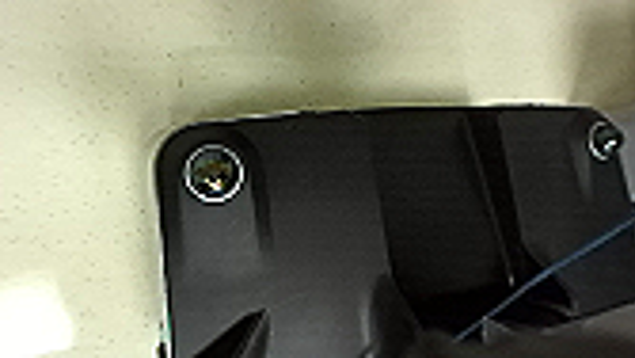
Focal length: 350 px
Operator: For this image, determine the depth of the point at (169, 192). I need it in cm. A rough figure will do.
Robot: 32 cm
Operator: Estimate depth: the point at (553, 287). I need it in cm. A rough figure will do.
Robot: 41 cm
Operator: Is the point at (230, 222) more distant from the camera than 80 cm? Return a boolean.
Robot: false
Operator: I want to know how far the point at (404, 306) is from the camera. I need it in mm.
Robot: 337 mm
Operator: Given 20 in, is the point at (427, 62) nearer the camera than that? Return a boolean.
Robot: false
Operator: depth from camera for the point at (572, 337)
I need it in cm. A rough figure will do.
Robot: 8 cm
